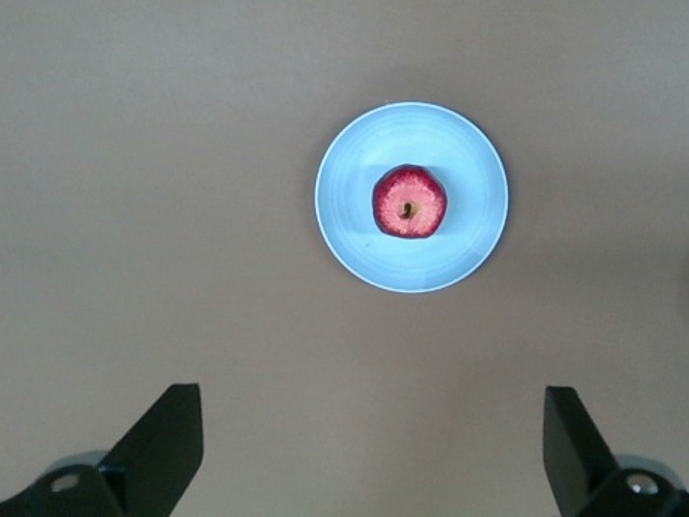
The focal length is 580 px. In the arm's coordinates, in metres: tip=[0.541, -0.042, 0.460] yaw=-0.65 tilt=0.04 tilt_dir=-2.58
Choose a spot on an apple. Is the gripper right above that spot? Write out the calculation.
Apple: pixel (409, 198)
Where the gripper would land: (404, 216)
Error right in the picture ≈ 0.006 m
Error up in the picture ≈ 0.017 m
Picture right, in the arm's axes = (cos(yaw), sin(yaw)) = (cos(-0.65), sin(-0.65)) = (0.796, -0.605)
Picture up, in the arm's axes = (-sin(yaw), cos(yaw)) = (0.605, 0.796)
Move = error right · picture right + error up · picture up = 0.006 · (0.796, -0.605) + 0.017 · (0.605, 0.796) = (0.015, 0.010) m
Target = tip + move = (0.541, -0.042) + (0.015, 0.010) = (0.556, -0.032) m
Distance to move = √(0.015² + 0.010²) = 0.018 m
Lined up (within 0.02 m)? 0.018 < 0.02, so yes
